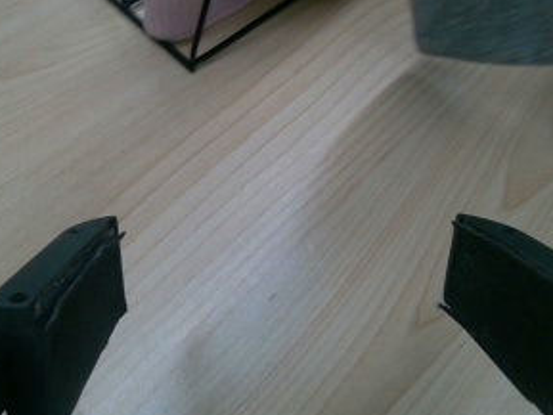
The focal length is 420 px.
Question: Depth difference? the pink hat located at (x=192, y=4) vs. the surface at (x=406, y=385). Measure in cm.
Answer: 5.0

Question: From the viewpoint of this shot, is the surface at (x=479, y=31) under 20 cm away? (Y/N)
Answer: Y

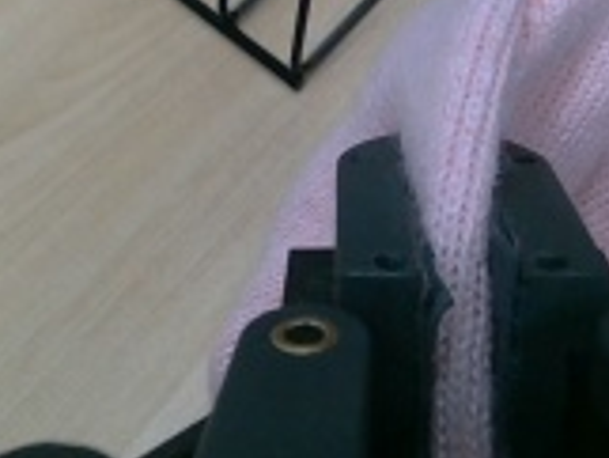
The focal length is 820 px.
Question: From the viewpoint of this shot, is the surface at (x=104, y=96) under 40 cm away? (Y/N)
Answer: Y

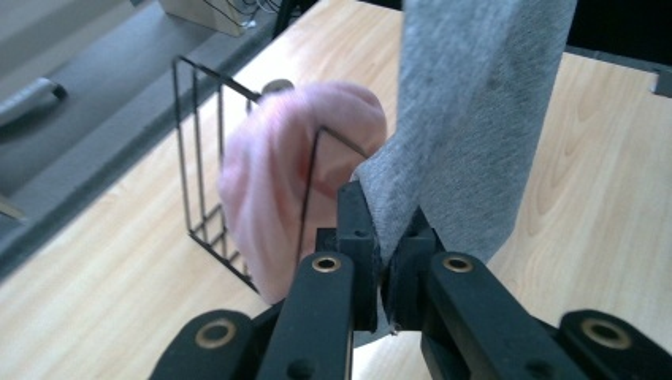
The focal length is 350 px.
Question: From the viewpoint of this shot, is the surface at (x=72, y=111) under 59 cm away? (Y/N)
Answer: N

